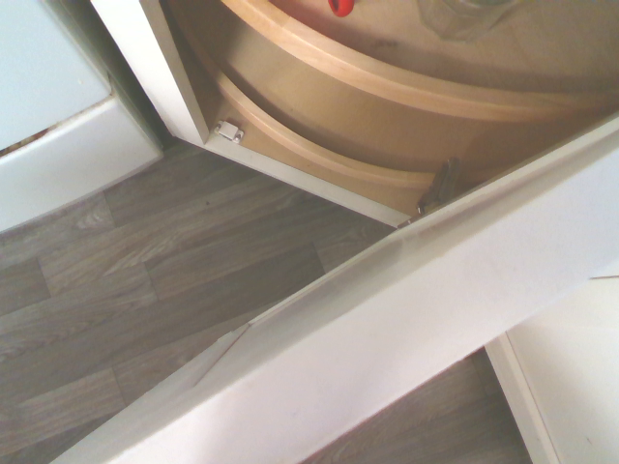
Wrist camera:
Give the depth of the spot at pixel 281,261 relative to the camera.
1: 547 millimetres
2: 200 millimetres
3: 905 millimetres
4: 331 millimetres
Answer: 3: 905 millimetres
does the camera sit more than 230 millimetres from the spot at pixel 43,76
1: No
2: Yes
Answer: 2: Yes
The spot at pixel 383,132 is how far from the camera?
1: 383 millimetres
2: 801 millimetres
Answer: 2: 801 millimetres
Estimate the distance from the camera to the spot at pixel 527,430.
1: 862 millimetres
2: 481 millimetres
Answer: 1: 862 millimetres
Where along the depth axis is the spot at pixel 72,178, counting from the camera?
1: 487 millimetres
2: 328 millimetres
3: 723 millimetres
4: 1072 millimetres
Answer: 3: 723 millimetres
